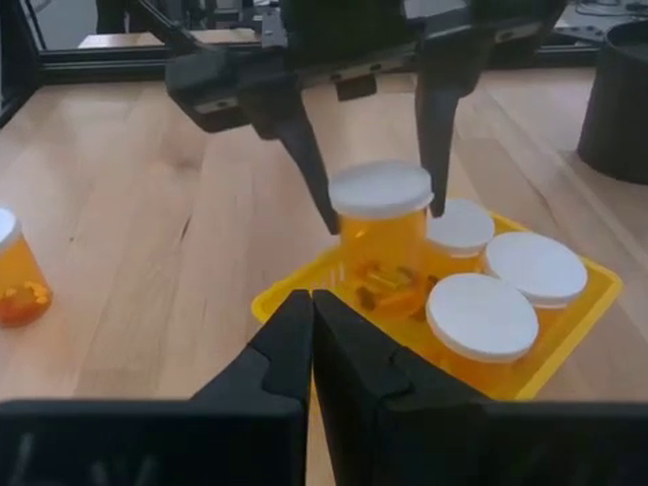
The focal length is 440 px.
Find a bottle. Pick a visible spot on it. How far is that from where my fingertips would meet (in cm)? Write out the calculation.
Where the fingertips would meet: pixel (313, 316), depth ~ 10.9 cm
Bottle: pixel (382, 236), depth ~ 19.9 cm
Forward = object depth - fingertip depth = 19.9 - 10.9 = 9.0 cm
Right of the fingertips ~ 4.0 cm
Down from the fingertips ~ -2.1 cm
Total distance = sqrt(forward**2 + right**2 + down**2) = sqrt(9.0**2 + 4.0**2 + (-2.1)**2) = 10.1 cm
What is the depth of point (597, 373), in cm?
24.5
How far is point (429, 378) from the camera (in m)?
0.06
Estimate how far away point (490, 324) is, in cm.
18.9
